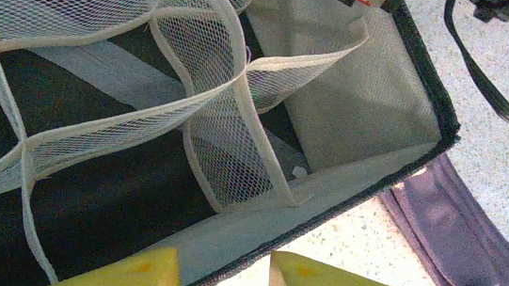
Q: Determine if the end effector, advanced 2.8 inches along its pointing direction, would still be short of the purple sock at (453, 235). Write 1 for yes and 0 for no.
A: 1
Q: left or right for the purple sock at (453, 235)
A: right
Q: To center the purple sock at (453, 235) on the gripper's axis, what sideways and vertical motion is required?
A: 6.9 inches to the right; 4.7 inches down
